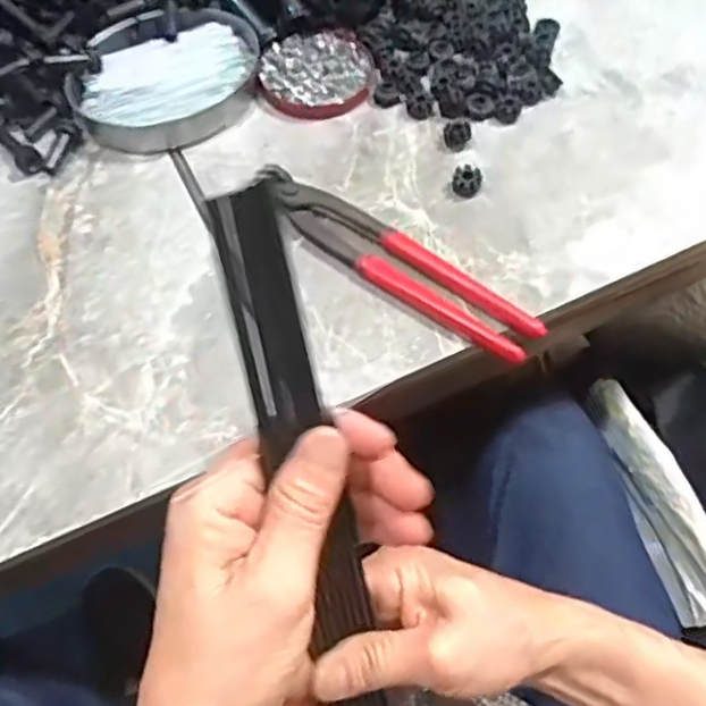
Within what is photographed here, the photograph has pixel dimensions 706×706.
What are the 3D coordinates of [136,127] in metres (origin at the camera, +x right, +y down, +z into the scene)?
(-0.149, -0.155, 0.496)

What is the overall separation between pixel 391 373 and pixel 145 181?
0.22m

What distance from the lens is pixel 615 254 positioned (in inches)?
17.52

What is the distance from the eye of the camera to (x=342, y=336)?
0.42 m

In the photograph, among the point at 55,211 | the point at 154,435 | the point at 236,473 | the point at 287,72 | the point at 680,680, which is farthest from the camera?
the point at 287,72

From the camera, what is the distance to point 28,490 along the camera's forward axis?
37.2 cm

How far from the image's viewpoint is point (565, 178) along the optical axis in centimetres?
47.9

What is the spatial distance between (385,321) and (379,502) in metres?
0.16

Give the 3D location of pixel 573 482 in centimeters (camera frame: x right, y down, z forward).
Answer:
(15.4, 9.1, 50.4)

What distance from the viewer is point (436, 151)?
48.7 centimetres

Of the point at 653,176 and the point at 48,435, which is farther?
the point at 653,176

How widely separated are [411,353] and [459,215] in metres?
0.11

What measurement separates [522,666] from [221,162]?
0.35m

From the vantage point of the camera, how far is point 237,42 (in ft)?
1.73

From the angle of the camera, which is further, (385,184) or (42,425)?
(385,184)

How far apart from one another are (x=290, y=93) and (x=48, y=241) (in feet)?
0.63

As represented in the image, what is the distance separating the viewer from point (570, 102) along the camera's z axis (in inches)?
20.28

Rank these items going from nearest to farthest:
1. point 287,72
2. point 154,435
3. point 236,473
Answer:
point 236,473, point 154,435, point 287,72

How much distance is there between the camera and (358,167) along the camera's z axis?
48.3 cm

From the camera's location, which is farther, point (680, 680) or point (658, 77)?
point (658, 77)

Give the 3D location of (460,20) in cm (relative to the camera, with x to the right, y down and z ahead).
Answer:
(8.1, -25.0, 54.3)

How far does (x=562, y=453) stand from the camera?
1.707 feet

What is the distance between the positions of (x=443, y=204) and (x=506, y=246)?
52 mm
